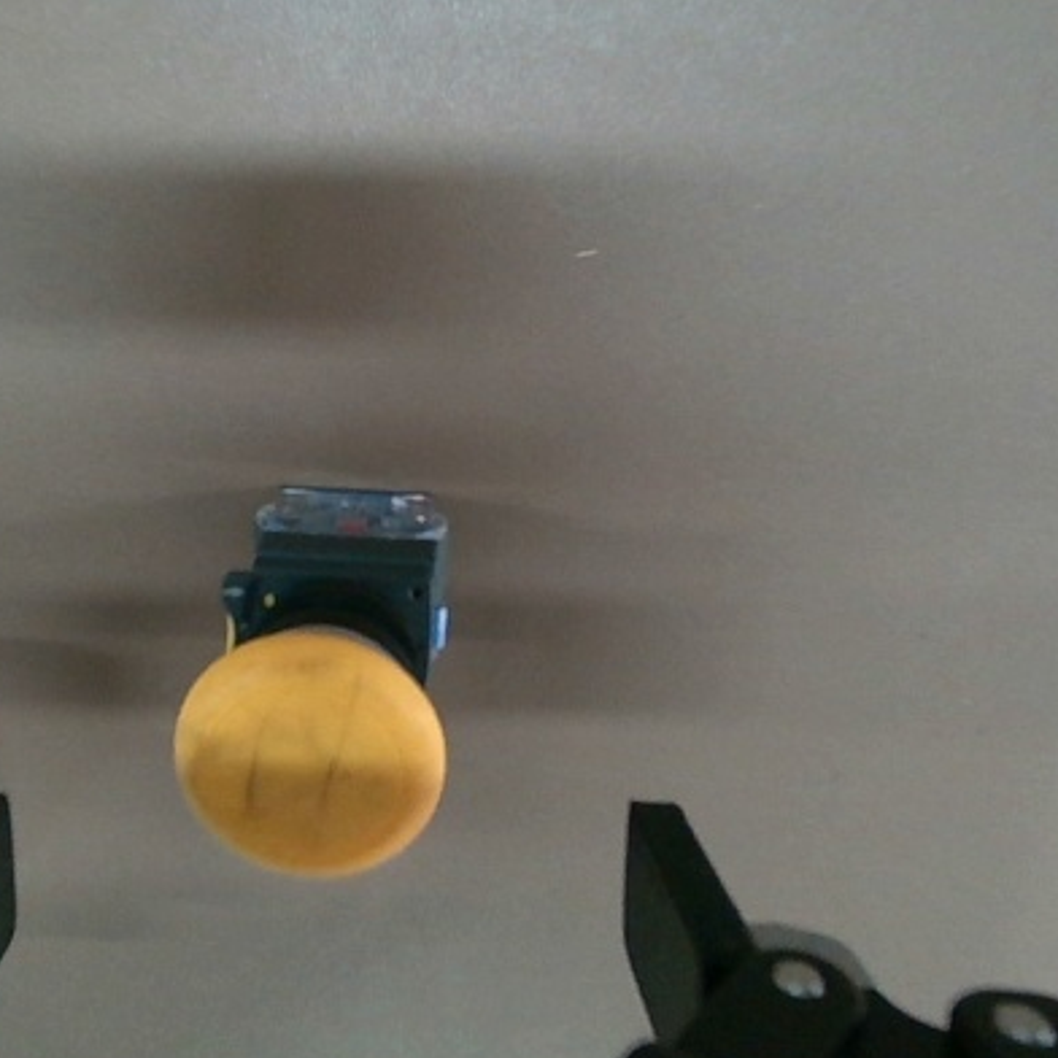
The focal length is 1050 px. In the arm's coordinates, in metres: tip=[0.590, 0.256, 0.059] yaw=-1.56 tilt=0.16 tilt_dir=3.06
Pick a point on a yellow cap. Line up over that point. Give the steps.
Yellow cap: pixel (311, 743)
Spot straight below the gripper: (329, 829)
Gap right in the image ≈ -0.001 m
Gap up in the image ≈ 0.023 m
Image right, in the arm's axes = (cos(yaw), sin(yaw)) = (cos(-1.56), sin(-1.56)) = (0.011, -1.000)
Image up, in the arm's axes = (-sin(yaw), cos(yaw)) = (1.000, 0.011)
Move = gap right · image right + gap up · image up = -0.001 · (0.011, -1.000) + 0.023 · (1.000, 0.011) = (0.023, 0.001) m
Goal = tip + move = (0.590, 0.256) + (0.023, 0.001) = (0.613, 0.257) m
Length of the move = √(0.023² + 0.001²) = 0.023 m
Lined up already (within 0.02 m)? 0.023 ≥ 0.02, so no
